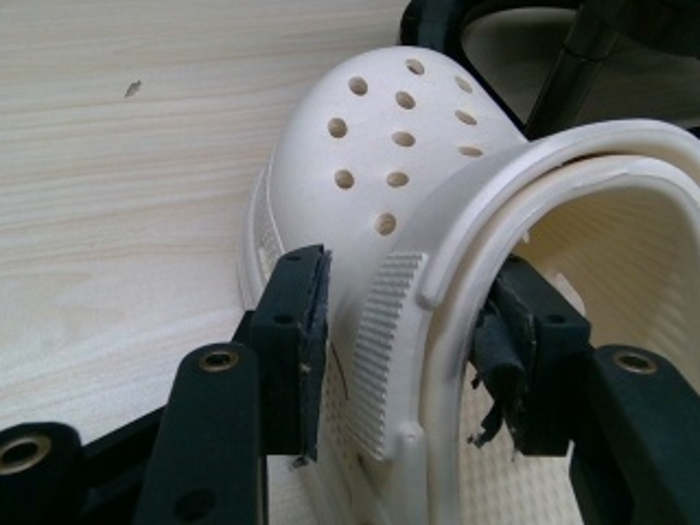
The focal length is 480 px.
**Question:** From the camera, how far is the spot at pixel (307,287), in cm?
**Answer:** 8.8

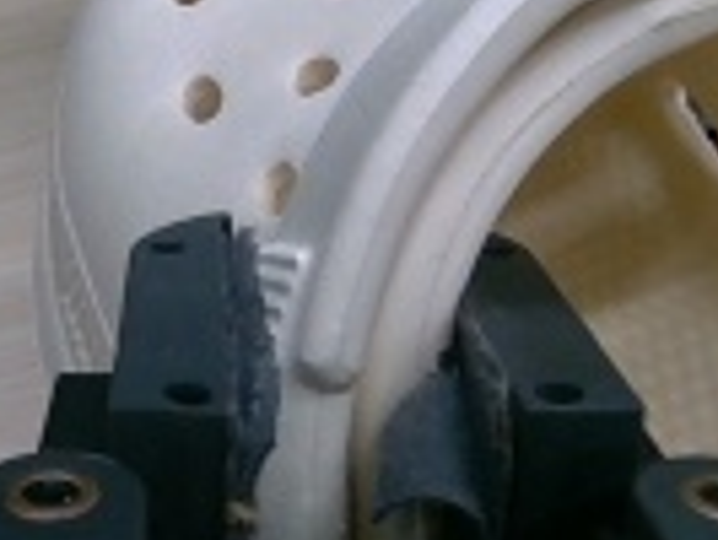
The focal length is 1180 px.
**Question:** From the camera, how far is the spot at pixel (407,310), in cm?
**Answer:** 9.1

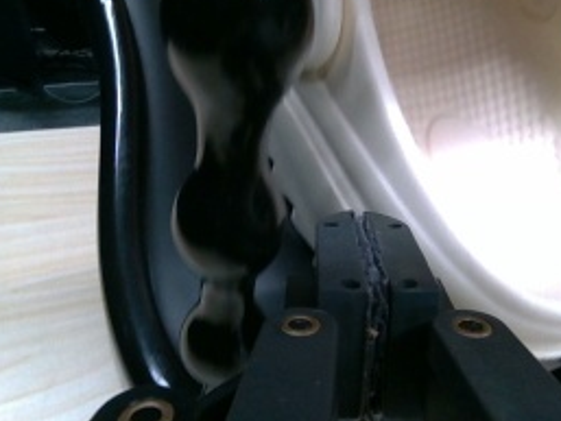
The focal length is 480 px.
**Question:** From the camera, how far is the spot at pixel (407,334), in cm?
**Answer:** 7.6

